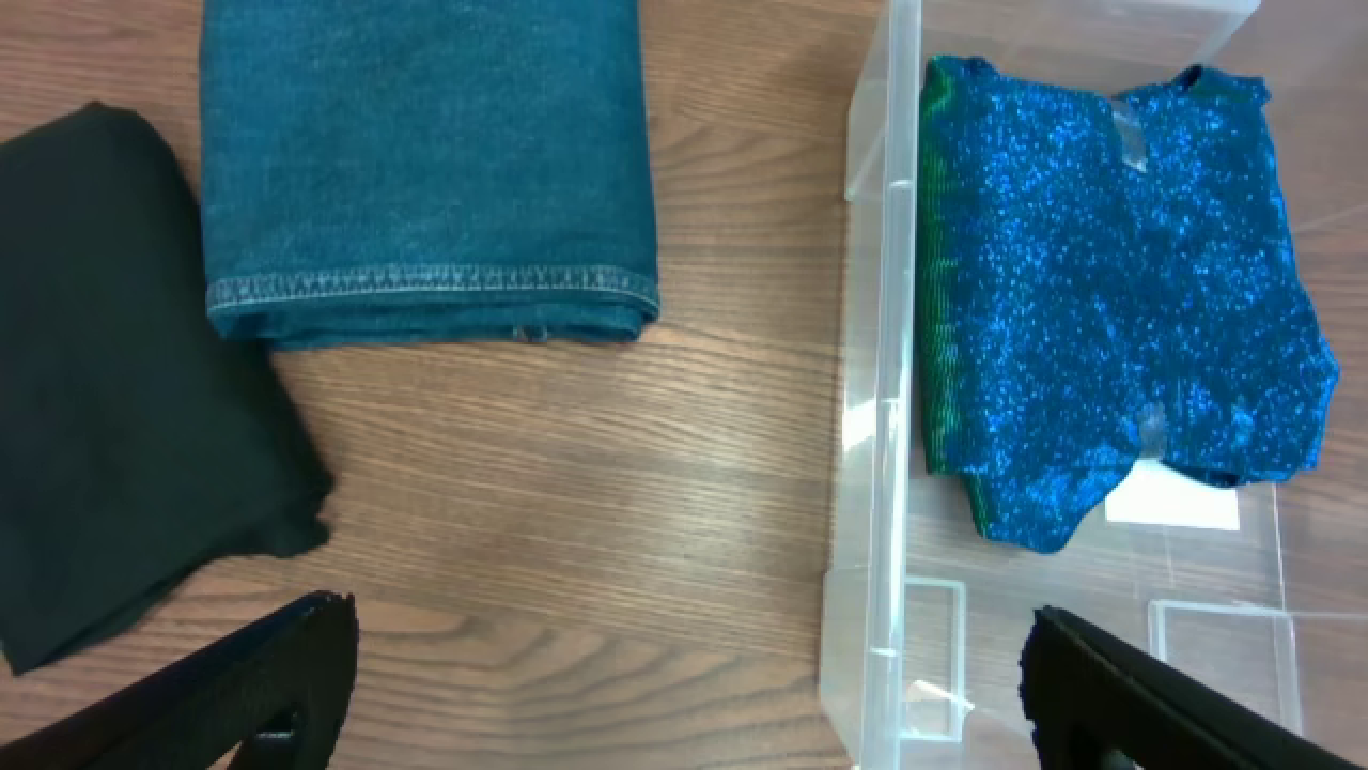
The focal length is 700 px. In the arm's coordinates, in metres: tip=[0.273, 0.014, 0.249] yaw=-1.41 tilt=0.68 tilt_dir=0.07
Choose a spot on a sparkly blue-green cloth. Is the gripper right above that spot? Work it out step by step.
Sparkly blue-green cloth: at (1123, 343)
Going straight down, the gripper lands at: (647, 565)
Error right in the image ~ 0.228 m
Error up in the image ~ 0.108 m
Image right, in the arm's axes = (cos(yaw), sin(yaw)) = (cos(-1.41), sin(-1.41)) = (0.160, -0.987)
Image up, in the arm's axes = (-sin(yaw), cos(yaw)) = (0.987, 0.160)
Move = error right * image right + error up * image up = 0.228 * (0.160, -0.987) + 0.108 * (0.987, 0.160) = (0.143, -0.208) m
Goal = tip + move = (0.273, 0.014) + (0.143, -0.208) = (0.416, -0.194) m
Length of the move = sqrt(0.143**2 + (-0.208)**2) = 0.252 m
Lined up (within 0.02 m)? 0.252 >= 0.02, so no
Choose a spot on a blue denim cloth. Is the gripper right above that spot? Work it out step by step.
Blue denim cloth: at (430, 206)
Going straight down, the gripper lands at: (647, 565)
Error right in the image ~ -0.104 m
Error up in the image ~ 0.160 m
Image right, in the arm's axes = (cos(yaw), sin(yaw)) = (cos(-1.41), sin(-1.41)) = (0.160, -0.987)
Image up, in the arm's axes = (-sin(yaw), cos(yaw)) = (0.987, 0.160)
Move = error right * image right + error up * image up = -0.104 * (0.160, -0.987) + 0.160 * (0.987, 0.160) = (0.141, 0.128) m
Goal = tip + move = (0.273, 0.014) + (0.141, 0.128) = (0.414, 0.142) m
Length of the move = sqrt(0.141**2 + 0.128**2) = 0.190 m
Lined up (within 0.02 m)? 0.190 >= 0.02, so no
